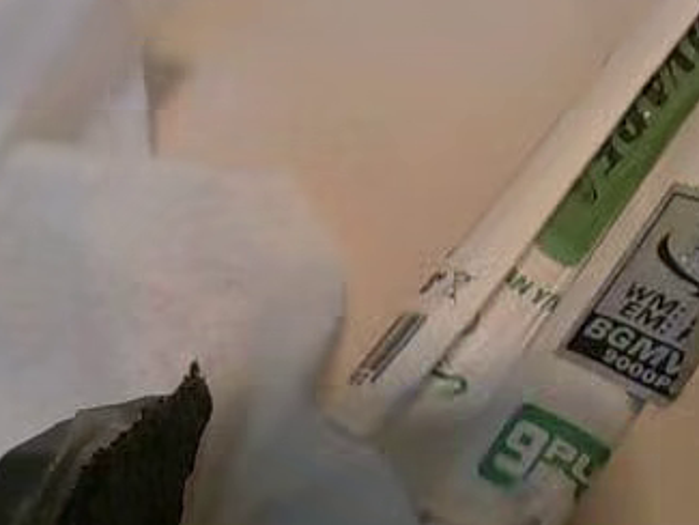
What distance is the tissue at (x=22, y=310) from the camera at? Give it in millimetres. 108
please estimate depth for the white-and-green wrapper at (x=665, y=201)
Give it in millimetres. 101
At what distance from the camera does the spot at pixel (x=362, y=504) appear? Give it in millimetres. 91
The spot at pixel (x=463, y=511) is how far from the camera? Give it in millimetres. 90
